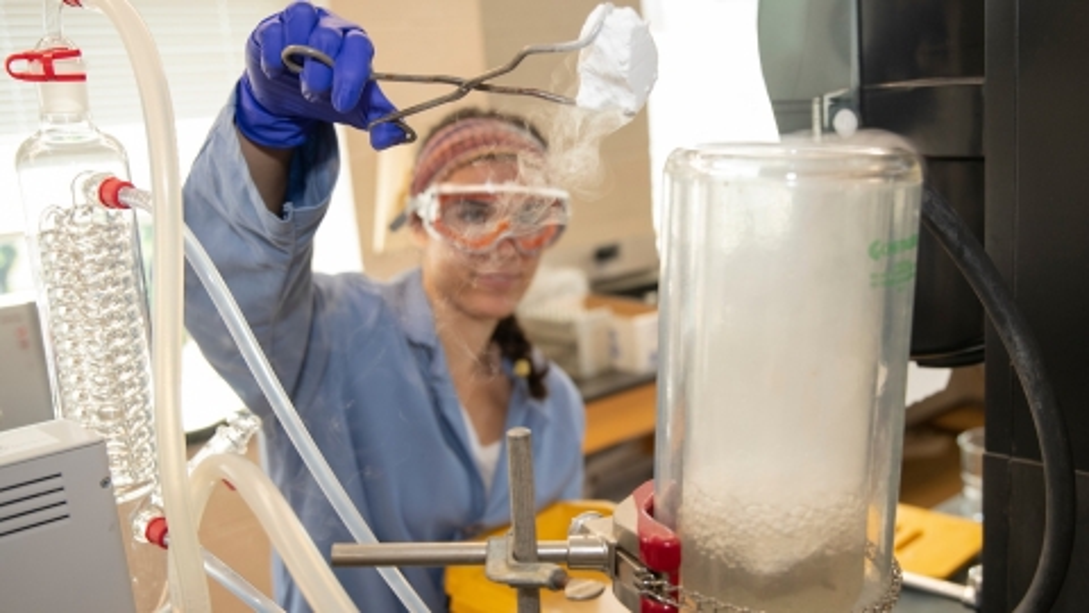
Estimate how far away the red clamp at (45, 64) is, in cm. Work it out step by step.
Edges: (7, 72), (84, 72)
True size ≈ 6.8 cm
Apparent size = 84 − 7 = 77 px
Focal length ≈ 880 px
Depth = focal length × true size ÷ apparent size = 880 × 6.8 ÷ 77 = 77.7 cm
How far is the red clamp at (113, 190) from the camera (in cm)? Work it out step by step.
Edges: (98, 186), (132, 186)
True size ≈ 3.1 cm
Apparent size = 132 − 98 = 34 px
Depth = focal length × true size ÷ apparent size = 880 × 3.1 ÷ 34 = 80.2 cm
